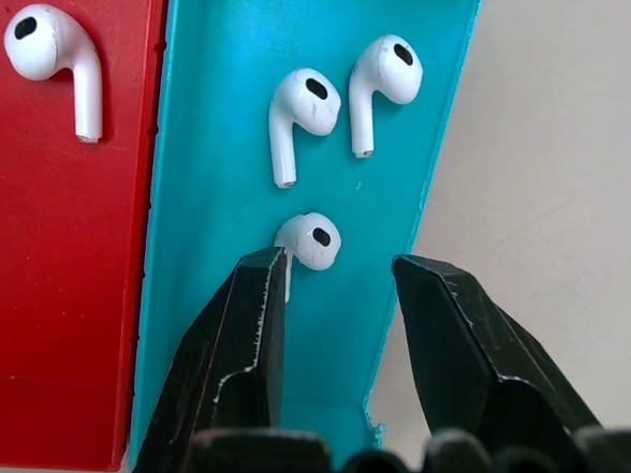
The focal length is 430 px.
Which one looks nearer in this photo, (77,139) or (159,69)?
(159,69)

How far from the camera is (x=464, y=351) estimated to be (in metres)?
0.069

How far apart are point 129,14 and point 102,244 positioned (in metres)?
0.060

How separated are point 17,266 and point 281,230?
0.244ft

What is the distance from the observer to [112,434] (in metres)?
0.116

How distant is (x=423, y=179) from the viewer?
12.4 cm

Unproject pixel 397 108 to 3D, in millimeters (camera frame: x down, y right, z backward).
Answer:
(-35, 23, -117)

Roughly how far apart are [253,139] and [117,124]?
0.114 feet

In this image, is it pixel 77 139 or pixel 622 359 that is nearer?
pixel 77 139

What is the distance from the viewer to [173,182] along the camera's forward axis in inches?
3.87

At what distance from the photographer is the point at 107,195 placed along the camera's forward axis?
0.372 ft

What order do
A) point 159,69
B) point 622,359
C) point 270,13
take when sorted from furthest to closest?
point 622,359
point 270,13
point 159,69

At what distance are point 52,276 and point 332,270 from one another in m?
0.080

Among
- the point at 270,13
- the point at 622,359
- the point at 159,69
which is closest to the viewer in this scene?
the point at 159,69

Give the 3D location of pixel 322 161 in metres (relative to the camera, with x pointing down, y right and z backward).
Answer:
(-0.021, 0.002, -0.119)

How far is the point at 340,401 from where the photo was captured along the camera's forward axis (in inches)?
5.44

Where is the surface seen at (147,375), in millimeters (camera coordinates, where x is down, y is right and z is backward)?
(34, -41, -104)

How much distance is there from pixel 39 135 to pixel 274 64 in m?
0.063

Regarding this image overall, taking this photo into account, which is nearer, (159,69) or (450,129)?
(159,69)

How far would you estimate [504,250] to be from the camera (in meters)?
0.136

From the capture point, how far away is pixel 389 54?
10.4cm

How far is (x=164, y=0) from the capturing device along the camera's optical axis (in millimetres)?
82
